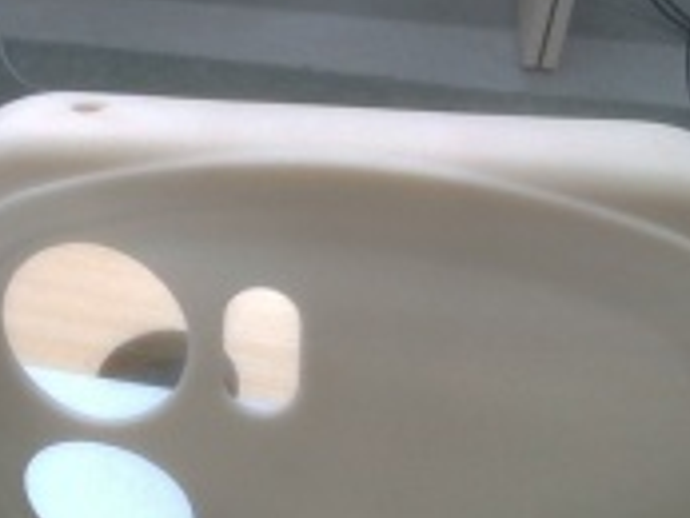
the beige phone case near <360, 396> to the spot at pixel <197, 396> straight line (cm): 1.5
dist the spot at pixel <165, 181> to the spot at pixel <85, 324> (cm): 25.5
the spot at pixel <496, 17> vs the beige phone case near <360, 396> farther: spot at pixel <496, 17>
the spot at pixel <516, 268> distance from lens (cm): 7.5
